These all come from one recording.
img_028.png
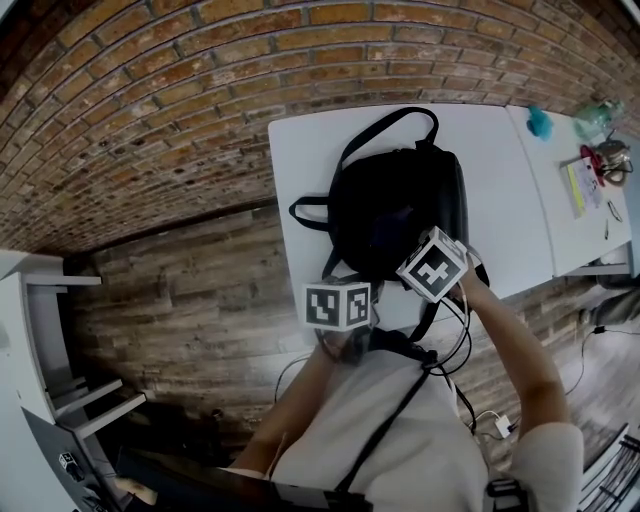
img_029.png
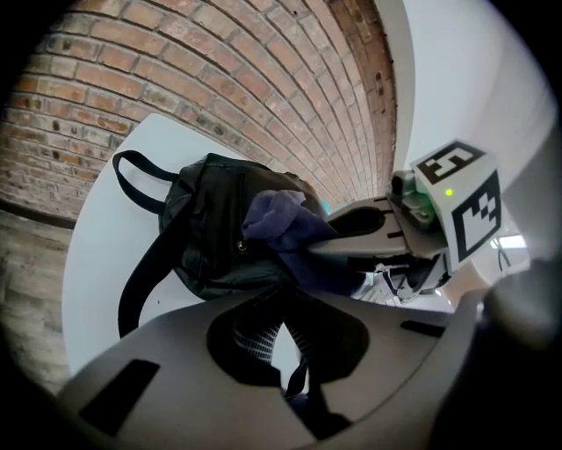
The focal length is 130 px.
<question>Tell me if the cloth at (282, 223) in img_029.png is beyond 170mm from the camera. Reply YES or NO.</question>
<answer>NO</answer>
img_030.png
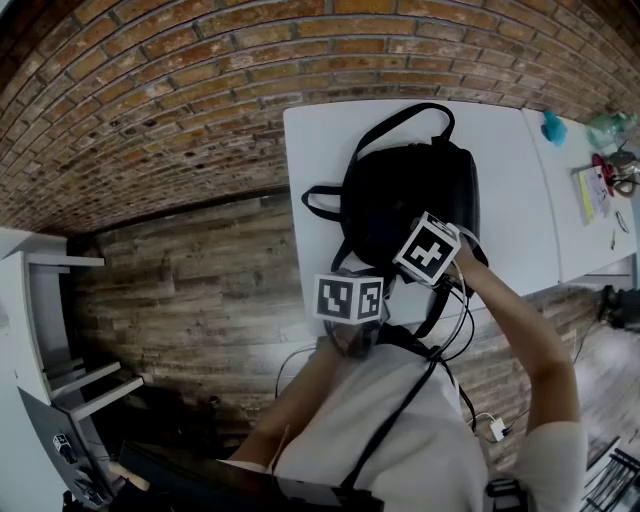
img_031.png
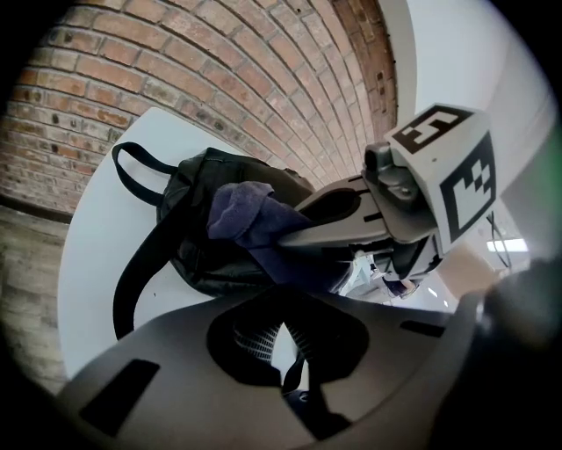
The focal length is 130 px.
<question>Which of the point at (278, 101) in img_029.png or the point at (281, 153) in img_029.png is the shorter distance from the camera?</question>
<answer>point at (278, 101) in img_029.png</answer>
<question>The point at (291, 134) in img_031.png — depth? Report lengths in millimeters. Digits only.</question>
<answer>463</answer>
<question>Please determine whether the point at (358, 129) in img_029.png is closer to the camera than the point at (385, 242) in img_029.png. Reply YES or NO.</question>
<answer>NO</answer>
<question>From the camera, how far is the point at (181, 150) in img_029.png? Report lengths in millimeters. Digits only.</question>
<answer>242</answer>
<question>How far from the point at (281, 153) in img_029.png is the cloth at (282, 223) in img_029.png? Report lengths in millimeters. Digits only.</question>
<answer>478</answer>
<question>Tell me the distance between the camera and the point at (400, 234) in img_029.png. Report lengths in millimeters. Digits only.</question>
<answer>88</answer>
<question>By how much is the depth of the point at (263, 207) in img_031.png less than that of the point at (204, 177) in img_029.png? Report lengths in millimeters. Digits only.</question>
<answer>89</answer>
